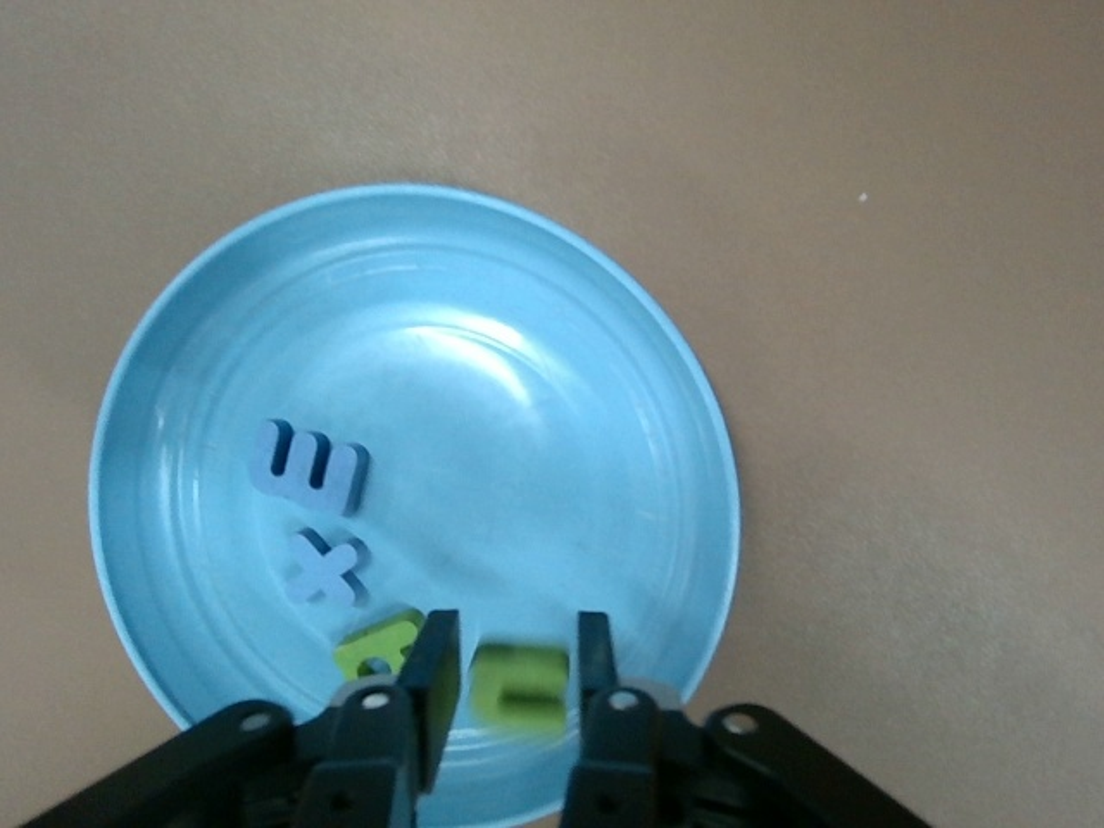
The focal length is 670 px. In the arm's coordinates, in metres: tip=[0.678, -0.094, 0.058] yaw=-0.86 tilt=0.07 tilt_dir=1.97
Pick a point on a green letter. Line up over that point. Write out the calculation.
Green letter: at (521, 685)
Going straight down, the gripper lands at: (515, 674)
Error right in the picture ≈ 0.001 m
Error up in the picture ≈ 0.000 m
Picture right, in the arm's axes = (cos(yaw), sin(yaw)) = (cos(-0.86), sin(-0.86)) = (0.652, -0.758)
Picture up, in the arm's axes = (-sin(yaw), cos(yaw)) = (0.758, 0.652)
Move = error right × picture right + error up × picture up = 0.001 × (0.652, -0.758) + 0.000 × (0.758, 0.652) = (0.001, -0.001) m
Target = tip + move = (0.678, -0.094) + (0.001, -0.001) = (0.679, -0.095) m
Length of the move = √(0.001² + (-0.001)²) = 0.001 m
Lined up already (within 0.02 m)? 0.001 < 0.02, so yes
